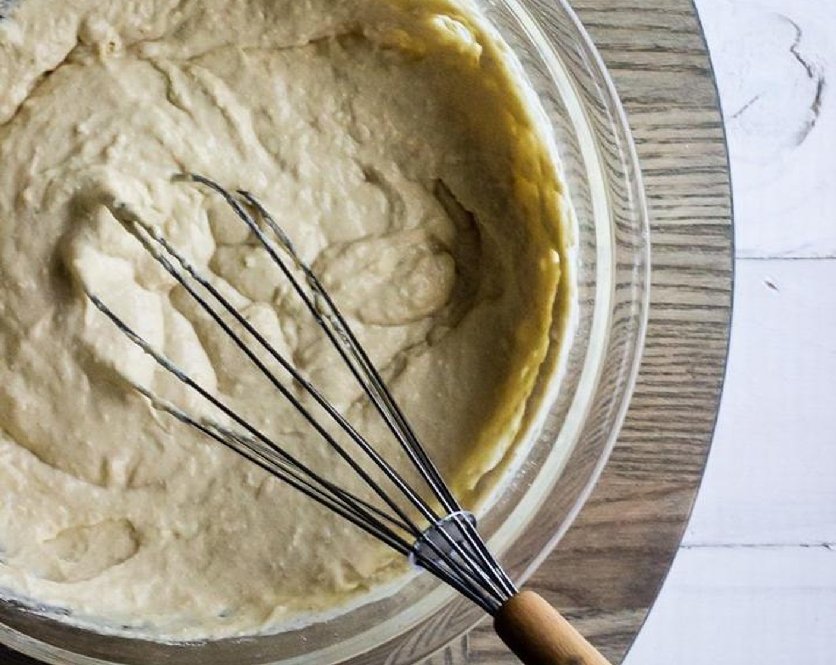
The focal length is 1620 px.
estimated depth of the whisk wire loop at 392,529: 18in
